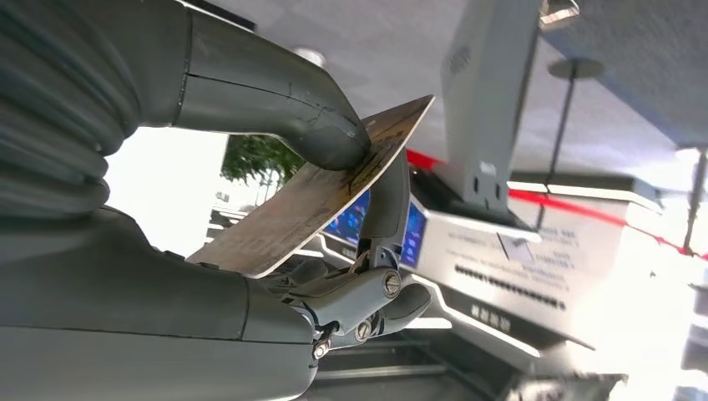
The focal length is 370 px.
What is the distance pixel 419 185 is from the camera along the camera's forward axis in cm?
140.1
